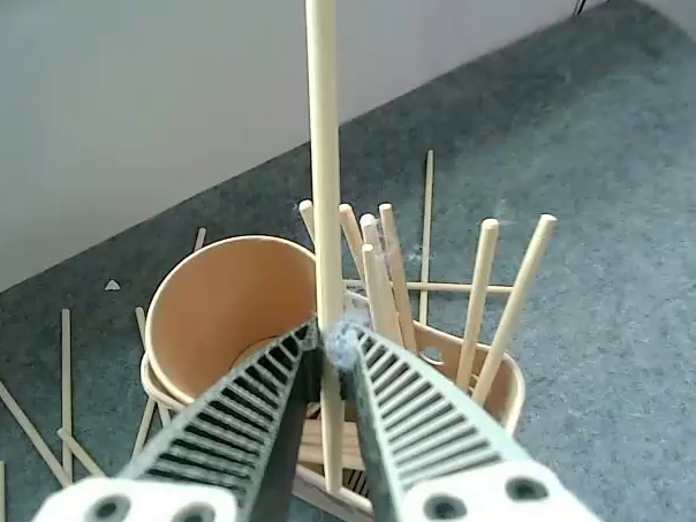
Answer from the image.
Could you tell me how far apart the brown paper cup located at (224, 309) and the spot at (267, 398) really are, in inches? Roughly 5.8 in in a straight line.
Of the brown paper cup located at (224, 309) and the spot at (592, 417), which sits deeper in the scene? The spot at (592, 417) is the more distant one.
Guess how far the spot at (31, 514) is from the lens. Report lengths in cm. It's 33.6 cm away.
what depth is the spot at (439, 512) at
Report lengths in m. Estimated at 0.077 m.
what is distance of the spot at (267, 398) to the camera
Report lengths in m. About 0.105 m from the camera.
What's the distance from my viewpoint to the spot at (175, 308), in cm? It's about 21.6 cm away.
